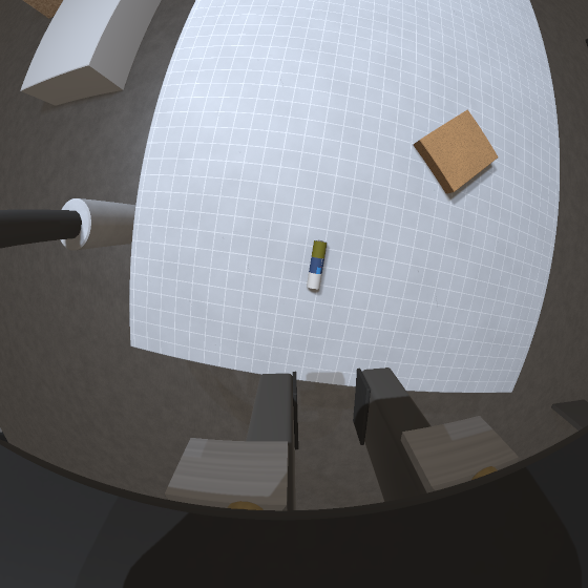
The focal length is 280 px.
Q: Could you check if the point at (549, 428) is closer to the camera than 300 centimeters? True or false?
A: true
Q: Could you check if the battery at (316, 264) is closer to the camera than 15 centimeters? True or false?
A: false
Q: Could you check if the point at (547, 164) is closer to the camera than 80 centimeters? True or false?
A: true
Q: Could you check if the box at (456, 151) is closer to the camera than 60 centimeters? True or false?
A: true
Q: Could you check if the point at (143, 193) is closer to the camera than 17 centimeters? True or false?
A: false
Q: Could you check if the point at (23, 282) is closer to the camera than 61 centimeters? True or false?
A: false
